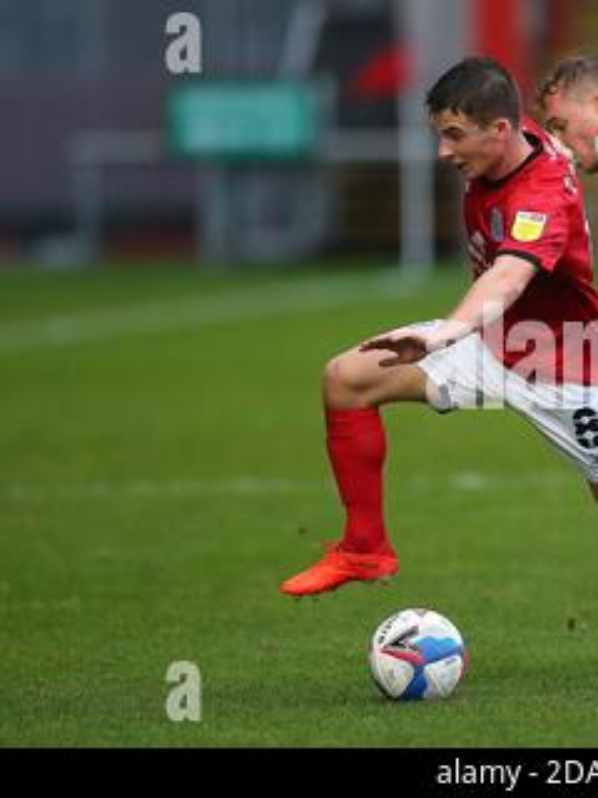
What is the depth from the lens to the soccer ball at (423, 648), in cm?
1442.2
